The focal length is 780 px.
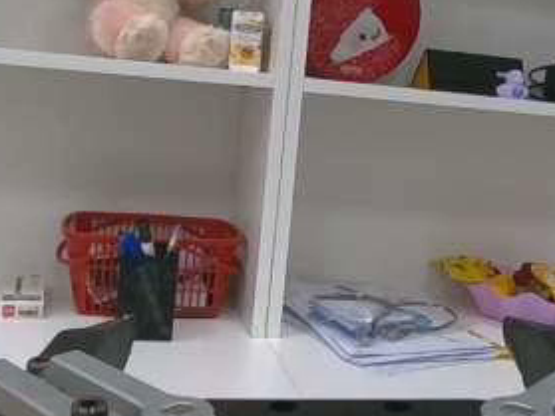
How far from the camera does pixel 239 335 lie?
3.329 ft

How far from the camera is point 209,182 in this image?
1.20 meters

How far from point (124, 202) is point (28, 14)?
1.002 feet

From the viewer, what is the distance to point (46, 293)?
111.9 cm

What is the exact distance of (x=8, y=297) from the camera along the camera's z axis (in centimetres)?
100.3

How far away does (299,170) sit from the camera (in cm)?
122.6

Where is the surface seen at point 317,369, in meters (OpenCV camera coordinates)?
(0.046, 0.188, 0.927)

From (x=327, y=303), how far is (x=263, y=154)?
8.65 inches

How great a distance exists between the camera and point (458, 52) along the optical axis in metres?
1.17

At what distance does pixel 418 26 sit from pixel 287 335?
49.8 cm

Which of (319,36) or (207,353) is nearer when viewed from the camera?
(207,353)

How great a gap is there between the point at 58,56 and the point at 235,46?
221mm

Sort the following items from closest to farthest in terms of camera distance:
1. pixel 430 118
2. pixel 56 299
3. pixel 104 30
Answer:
pixel 104 30 < pixel 56 299 < pixel 430 118

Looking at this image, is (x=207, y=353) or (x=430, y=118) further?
(x=430, y=118)

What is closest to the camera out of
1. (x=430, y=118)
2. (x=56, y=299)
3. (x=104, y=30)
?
(x=104, y=30)

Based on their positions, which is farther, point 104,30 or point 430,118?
point 430,118

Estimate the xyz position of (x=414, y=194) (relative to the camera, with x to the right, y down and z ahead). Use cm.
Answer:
(22.3, -2.4, 127.4)

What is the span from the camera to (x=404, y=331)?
3.386 ft

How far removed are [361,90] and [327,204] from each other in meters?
0.30

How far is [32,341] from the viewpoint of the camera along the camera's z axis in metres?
0.93

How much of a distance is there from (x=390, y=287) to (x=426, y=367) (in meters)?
0.34

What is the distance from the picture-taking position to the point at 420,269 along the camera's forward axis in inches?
51.15

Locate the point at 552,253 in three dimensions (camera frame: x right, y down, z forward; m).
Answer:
(0.473, 0.078, 1.347)
